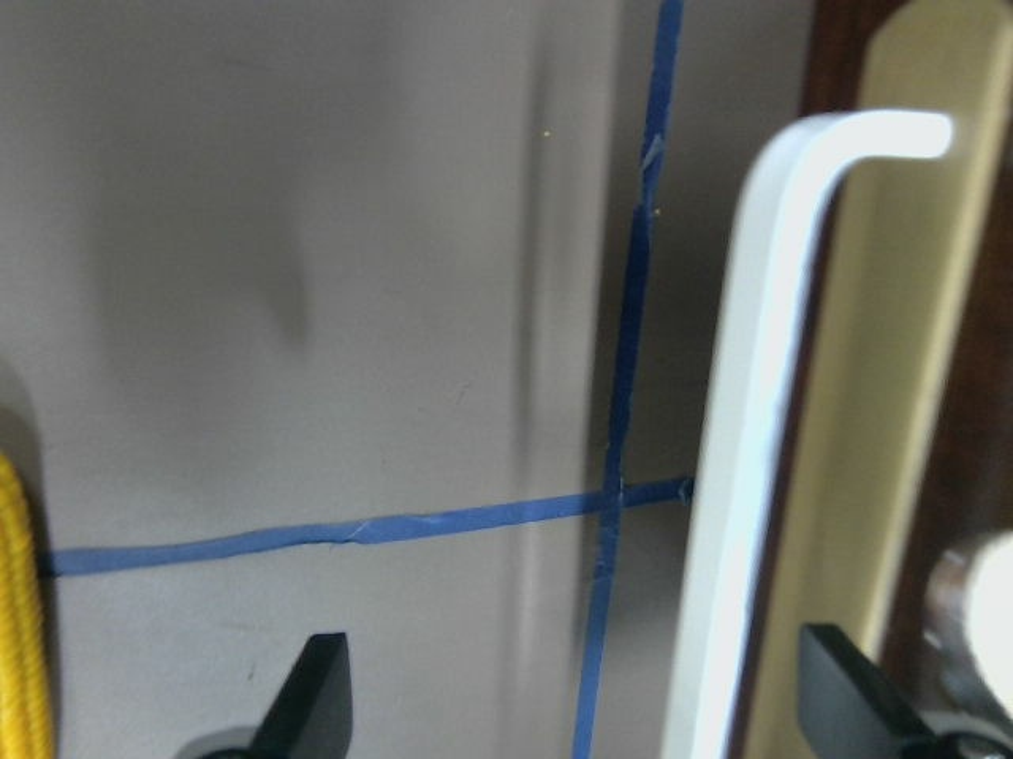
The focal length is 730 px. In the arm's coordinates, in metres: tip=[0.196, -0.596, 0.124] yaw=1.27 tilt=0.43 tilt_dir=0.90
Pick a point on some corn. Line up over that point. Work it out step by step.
Corn: at (13, 634)
Where the gripper would land: (411, 458)
Error right in the image ≈ -0.123 m
Error up in the image ≈ -0.018 m
Image right, in the arm's axes = (cos(yaw), sin(yaw)) = (cos(1.27), sin(1.27)) = (0.296, 0.955)
Image up, in the arm's axes = (-sin(yaw), cos(yaw)) = (-0.955, 0.296)
Move = error right · image right + error up · image up = -0.123 · (0.296, 0.955) + (-0.018) · (-0.955, 0.296) = (-0.019, -0.123) m
Goal = tip + move = (0.196, -0.596) + (-0.019, -0.123) = (0.177, -0.719) m
Length of the move = √((-0.019)² + (-0.123)²) = 0.124 m
Lined up before moving (within 0.02 m)? 0.124 ≥ 0.02, so no
